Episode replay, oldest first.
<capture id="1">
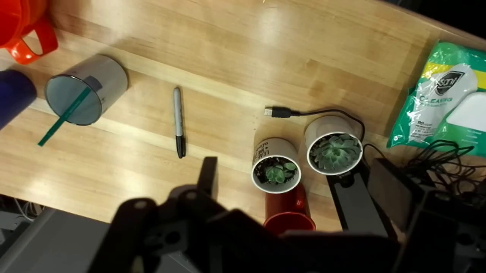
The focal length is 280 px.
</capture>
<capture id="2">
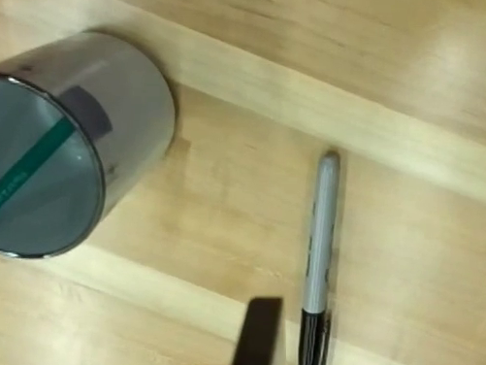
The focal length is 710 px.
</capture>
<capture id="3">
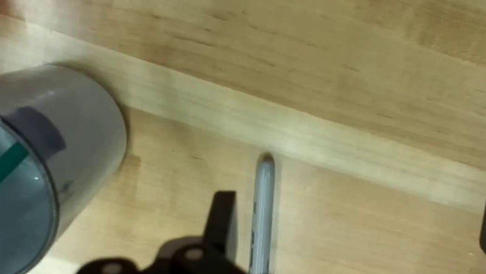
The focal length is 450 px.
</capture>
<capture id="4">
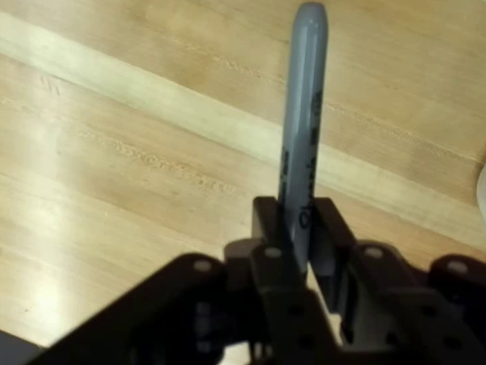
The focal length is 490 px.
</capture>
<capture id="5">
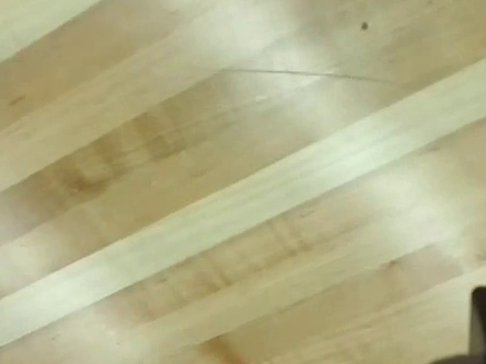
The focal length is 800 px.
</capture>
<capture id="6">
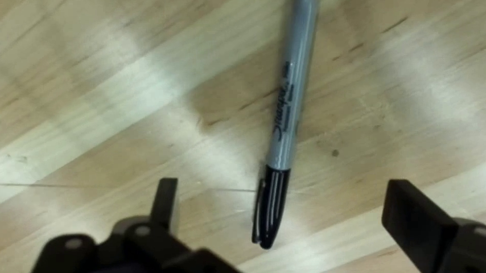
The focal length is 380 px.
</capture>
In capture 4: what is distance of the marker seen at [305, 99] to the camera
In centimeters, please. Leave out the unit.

14.8

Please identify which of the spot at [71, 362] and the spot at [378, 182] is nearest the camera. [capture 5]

spot at [378, 182]

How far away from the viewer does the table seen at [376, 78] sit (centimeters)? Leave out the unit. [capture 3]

23.6

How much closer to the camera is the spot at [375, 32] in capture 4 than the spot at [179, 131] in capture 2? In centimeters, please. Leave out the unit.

9.1

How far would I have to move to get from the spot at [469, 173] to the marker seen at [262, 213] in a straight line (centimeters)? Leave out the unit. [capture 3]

11.9

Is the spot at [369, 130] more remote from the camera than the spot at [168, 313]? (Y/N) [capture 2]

N

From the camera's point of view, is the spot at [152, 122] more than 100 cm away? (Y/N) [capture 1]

N

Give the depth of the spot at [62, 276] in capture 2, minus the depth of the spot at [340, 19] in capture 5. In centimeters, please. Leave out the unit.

5.5

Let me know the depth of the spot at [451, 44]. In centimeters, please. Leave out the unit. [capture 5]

35.0

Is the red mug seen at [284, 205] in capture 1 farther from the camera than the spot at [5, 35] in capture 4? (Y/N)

Y

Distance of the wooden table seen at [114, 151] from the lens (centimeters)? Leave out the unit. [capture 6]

19.5

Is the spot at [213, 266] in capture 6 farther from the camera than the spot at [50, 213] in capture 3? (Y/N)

N

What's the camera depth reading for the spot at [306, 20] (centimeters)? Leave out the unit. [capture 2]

32.7

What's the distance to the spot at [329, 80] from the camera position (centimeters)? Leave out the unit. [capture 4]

28.6

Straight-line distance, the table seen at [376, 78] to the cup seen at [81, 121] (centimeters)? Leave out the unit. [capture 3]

14.6

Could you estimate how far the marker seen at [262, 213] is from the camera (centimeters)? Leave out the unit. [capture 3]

25.2

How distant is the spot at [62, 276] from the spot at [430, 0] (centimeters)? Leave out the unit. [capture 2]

24.5

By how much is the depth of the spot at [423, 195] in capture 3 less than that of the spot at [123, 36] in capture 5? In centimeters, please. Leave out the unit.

12.8

